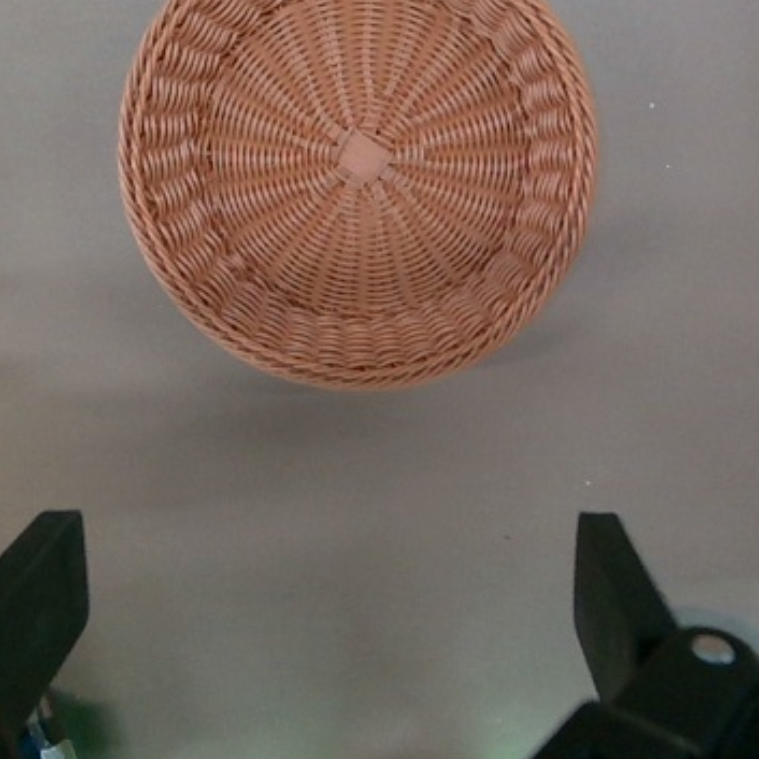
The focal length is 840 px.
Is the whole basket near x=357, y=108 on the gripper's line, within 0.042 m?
No.
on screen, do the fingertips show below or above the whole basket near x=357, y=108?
Below.
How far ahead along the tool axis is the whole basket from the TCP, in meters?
About 0.402 m.
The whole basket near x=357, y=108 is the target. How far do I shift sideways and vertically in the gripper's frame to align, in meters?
Left: 0.013 m, then up: 0.085 m.
